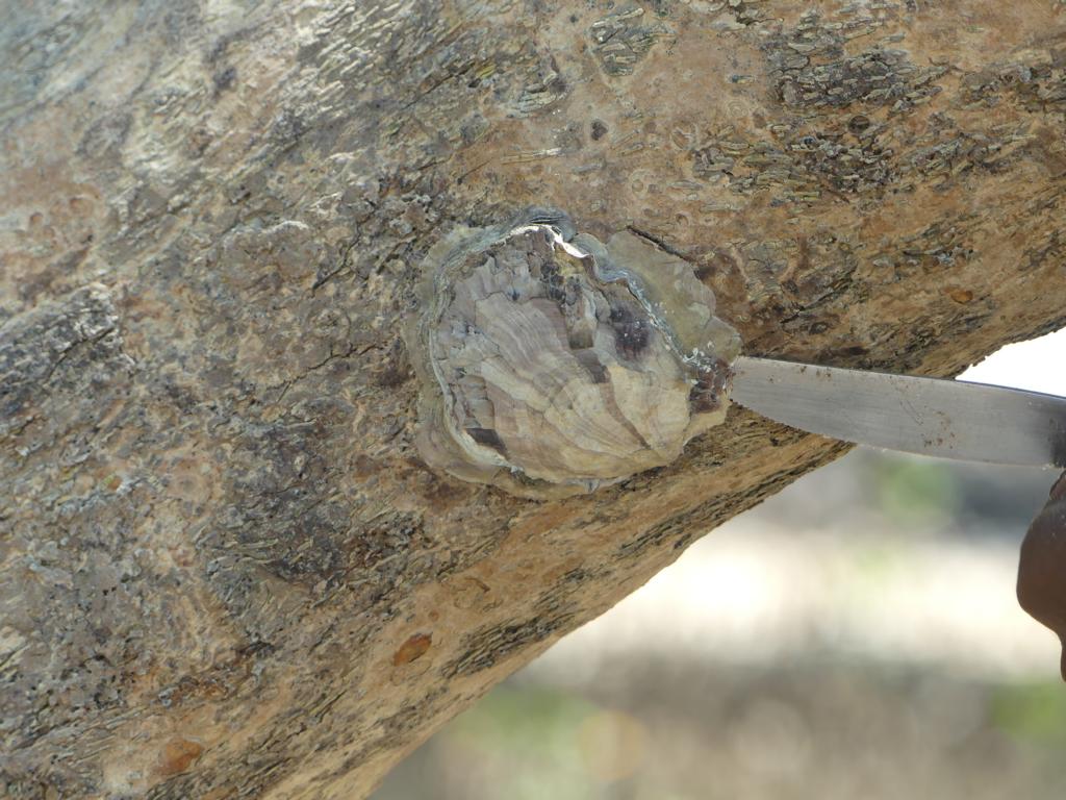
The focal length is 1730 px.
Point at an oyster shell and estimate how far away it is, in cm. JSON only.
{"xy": [564, 357], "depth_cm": 32.8}
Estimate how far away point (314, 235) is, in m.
0.34
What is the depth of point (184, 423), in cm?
33.9
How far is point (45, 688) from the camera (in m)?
0.34
